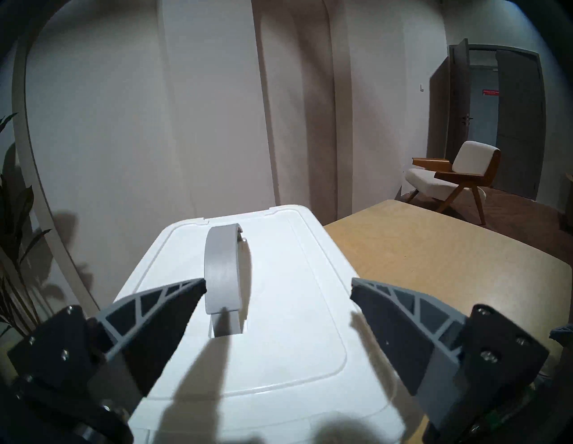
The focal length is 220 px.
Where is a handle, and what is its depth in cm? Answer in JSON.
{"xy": [221, 273], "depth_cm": 15.6}
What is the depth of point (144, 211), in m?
1.234
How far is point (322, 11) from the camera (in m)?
1.495
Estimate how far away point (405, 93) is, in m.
2.046
